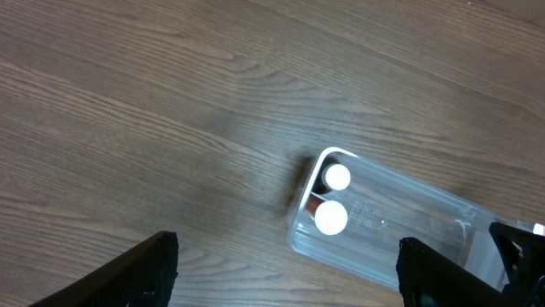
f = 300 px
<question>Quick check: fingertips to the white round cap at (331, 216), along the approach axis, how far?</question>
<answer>Approximately 16.8 cm.</answer>
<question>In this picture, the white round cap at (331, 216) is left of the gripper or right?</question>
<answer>Right.</answer>
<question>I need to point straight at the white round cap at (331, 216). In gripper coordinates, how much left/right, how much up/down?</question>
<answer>Right: 4.5 cm, down: 12.7 cm.</answer>
